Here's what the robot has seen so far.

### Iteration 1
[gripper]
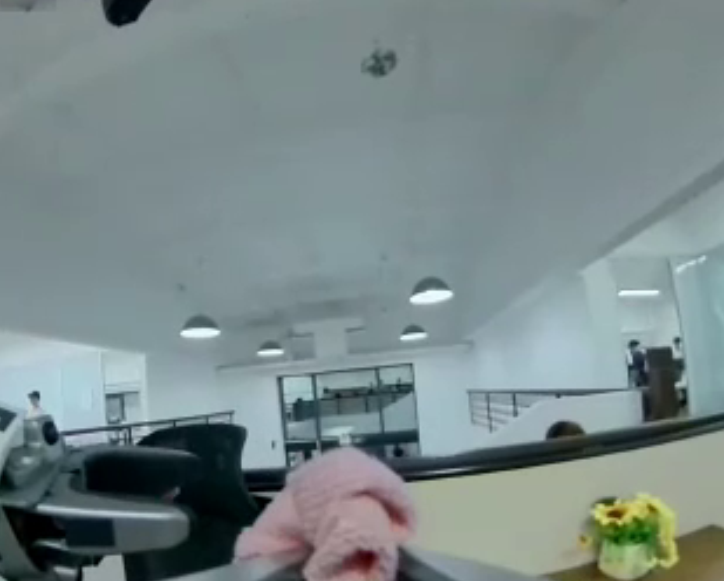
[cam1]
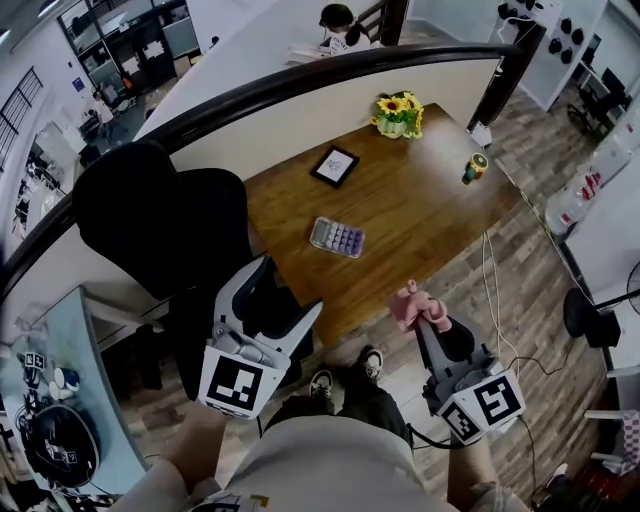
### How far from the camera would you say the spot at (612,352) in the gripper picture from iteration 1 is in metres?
3.08


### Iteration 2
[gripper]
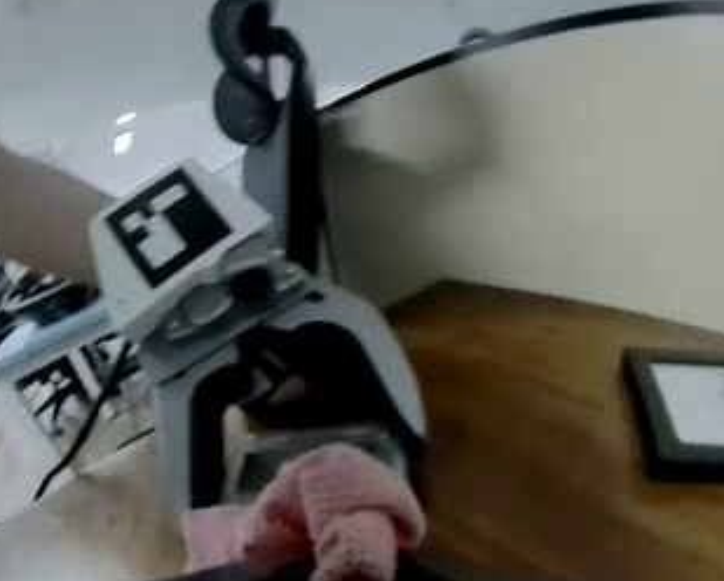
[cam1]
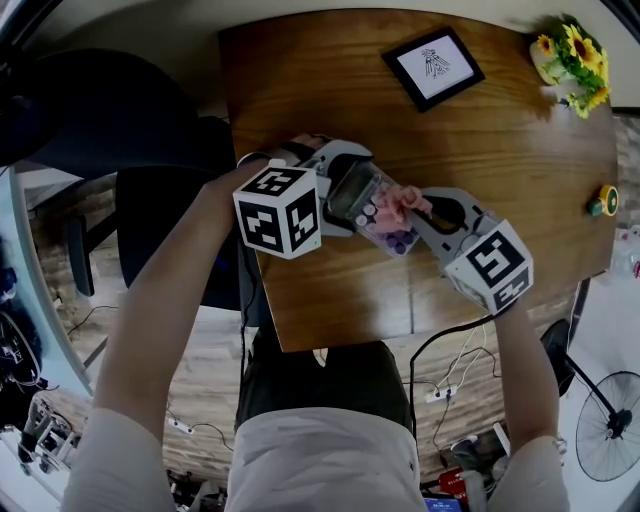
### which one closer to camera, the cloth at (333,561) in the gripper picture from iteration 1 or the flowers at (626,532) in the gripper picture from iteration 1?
cloth

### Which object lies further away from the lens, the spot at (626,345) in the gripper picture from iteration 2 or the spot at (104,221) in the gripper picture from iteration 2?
spot at (626,345) in the gripper picture from iteration 2

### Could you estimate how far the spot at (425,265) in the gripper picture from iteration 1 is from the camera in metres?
5.40

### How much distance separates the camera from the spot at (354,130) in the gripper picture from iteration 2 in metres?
0.54

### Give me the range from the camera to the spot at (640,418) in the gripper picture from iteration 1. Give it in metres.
2.08

